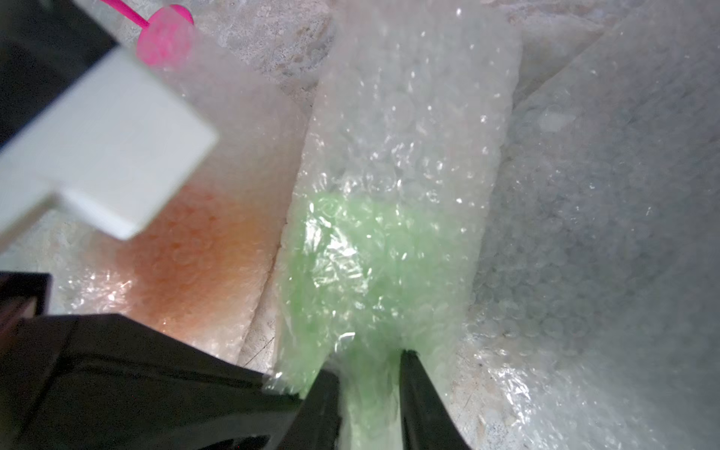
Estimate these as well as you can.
> Along the approach direction, how far must the gripper still advance to reach the bubble wrap sheet located at column 186, row 277?
a: 5.8 centimetres
b: 2.8 centimetres
a
> Could you tell me how far to the left or right the bubble wrap sheet located at column 186, row 277 is from the fingers?
a: left 10.9 centimetres
b: right 10.9 centimetres
a
